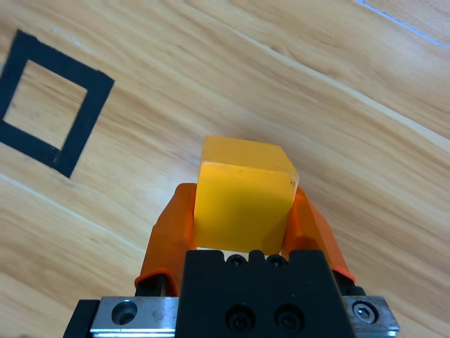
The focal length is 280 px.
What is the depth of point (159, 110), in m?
0.25
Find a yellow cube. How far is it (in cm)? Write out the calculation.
Pixel: (247, 177)
Edges: (197, 189), (292, 204)
Size in the image = √((292 − 197)² + (204 − 189)²) = 96 px
Real size ≈ 4.2 cm
Depth = focal length × real size / size in the image = 280 × 4.2 / 96 = 12.2 cm
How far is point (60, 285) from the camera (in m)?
0.27
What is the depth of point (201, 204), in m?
0.12
